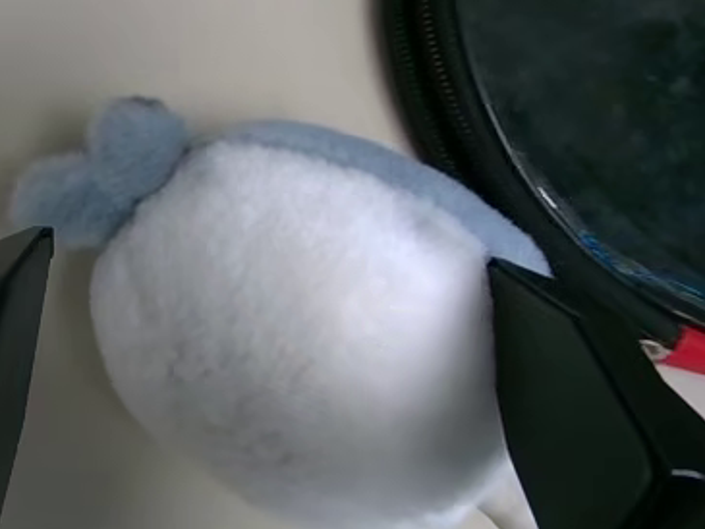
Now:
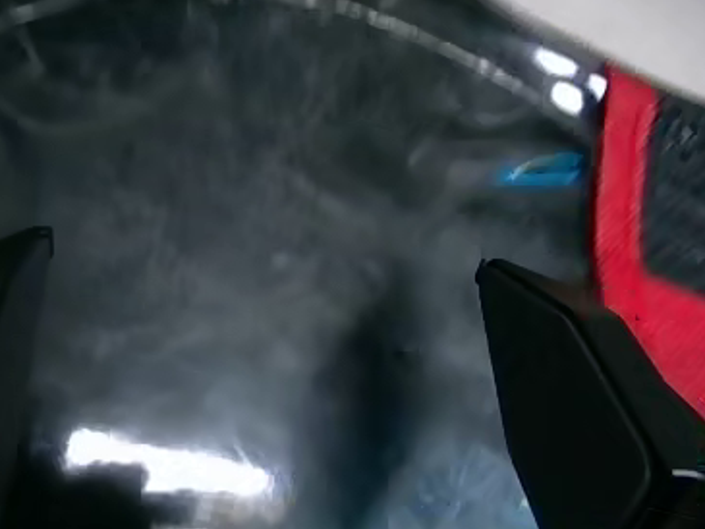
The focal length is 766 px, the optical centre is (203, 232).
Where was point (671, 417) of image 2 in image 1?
on the gripper
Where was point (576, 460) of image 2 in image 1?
on the gripper
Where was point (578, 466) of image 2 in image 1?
on the gripper
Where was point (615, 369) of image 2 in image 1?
on the gripper
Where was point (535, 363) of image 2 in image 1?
on the gripper
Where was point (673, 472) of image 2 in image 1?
on the gripper
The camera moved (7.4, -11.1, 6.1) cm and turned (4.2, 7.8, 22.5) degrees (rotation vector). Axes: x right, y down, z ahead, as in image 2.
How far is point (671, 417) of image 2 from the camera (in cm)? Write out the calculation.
In image 1: it moves with the camera, so can't triangulate
Depth ≈ 8.4 cm
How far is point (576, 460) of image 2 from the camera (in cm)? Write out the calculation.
In image 1: it moves with the camera, so can't triangulate
Depth ≈ 9.4 cm
